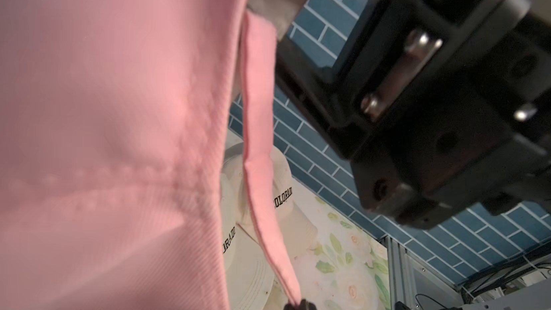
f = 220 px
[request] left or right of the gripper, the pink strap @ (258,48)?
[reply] Left
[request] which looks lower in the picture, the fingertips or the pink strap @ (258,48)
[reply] The fingertips
